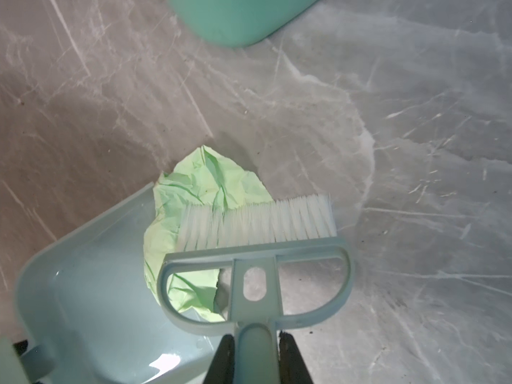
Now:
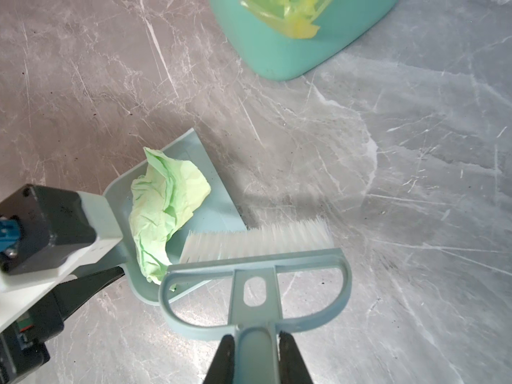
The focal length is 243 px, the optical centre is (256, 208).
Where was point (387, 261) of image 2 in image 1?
[392, 298]
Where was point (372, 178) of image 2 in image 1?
[369, 185]
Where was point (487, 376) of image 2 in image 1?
out of view
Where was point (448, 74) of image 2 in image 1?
[464, 34]
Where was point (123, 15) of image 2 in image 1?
out of view
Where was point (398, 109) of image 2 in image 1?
[399, 86]
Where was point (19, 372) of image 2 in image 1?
moved
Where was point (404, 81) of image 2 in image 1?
[407, 45]
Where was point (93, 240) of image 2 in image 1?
moved
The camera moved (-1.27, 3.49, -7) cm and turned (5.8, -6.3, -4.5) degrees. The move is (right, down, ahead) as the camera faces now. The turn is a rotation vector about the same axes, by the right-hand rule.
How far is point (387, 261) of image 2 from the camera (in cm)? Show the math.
Match in image 1: (392, 298)
Lens distortion: small
With the camera's turn undone = (392, 298) rotated by (-5.8, 6.3, 4.5) degrees = (428, 348)
Shift in y = 348 − 261 = 87 px
Pixels from centre = 348 − 208 = 140 px
Depth = (focal length × move down − pixels from centre × move ahead) / shift = (243 × 3.49 − 140 × (-7)) / 87 = (848.07 − (-980)) / 87 = 1828.07 / 87 = 21.0 cm
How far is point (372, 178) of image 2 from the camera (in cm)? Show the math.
Match in image 1: (369, 185)
Lens distortion: small
With the camera's turn undone = (369, 185) rotated by (-5.8, 6.3, 4.5) degrees = (404, 220)
Shift in y = 220 − 178 = 42 px
Pixels from centre = 220 − 208 = 12 px
Depth = (focal length × move down − pixels from centre × move ahead) / shift = (243 × 3.49 − 12 × (-7)) / 42 = (848.07 − (-84)) / 42 = 932.07 / 42 = 22.2 cm
